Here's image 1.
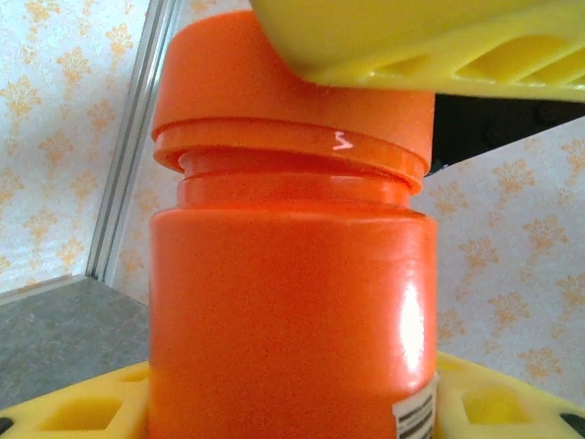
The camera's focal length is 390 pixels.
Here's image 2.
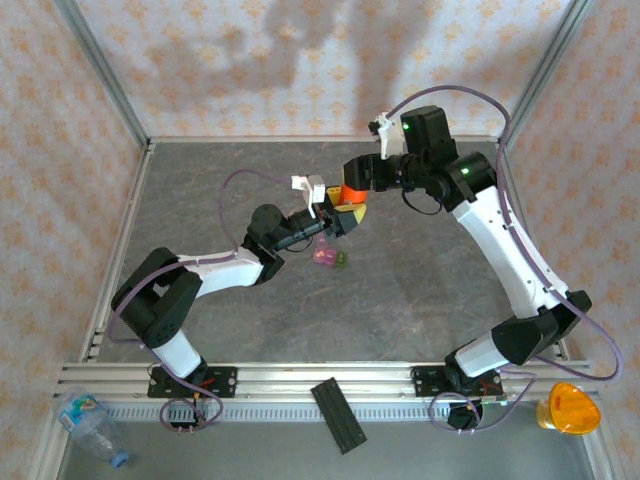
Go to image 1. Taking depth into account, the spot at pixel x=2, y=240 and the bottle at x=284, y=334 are 66.1 centimetres apart.
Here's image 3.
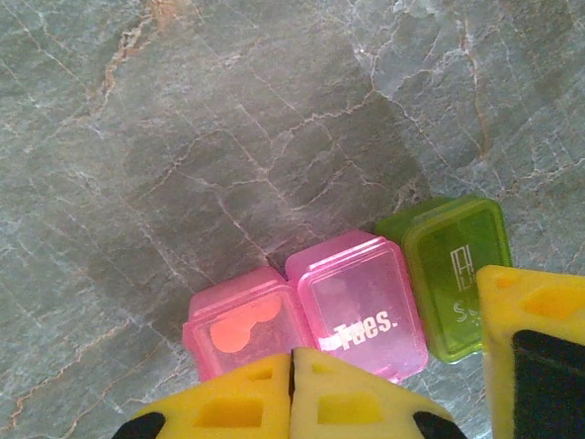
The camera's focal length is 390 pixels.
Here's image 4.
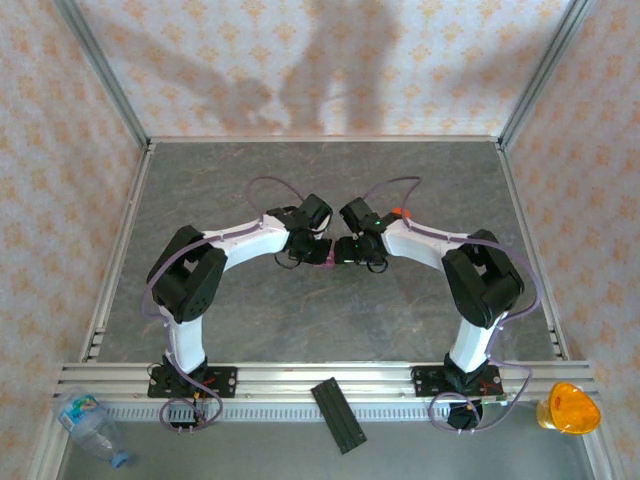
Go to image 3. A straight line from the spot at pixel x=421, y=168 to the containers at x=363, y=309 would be 5.0 centimetres long.
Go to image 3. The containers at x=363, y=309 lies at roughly 9.7 centimetres from the camera.
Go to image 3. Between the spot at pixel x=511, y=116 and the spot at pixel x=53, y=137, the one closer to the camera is the spot at pixel x=53, y=137.
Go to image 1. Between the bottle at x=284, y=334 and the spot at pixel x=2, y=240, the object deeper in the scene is the spot at pixel x=2, y=240.
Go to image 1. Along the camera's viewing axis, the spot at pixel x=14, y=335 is 48.9 centimetres out.
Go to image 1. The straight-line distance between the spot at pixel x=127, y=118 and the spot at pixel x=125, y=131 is 2.3 centimetres.
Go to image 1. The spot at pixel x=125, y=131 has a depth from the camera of 69.6 centimetres.
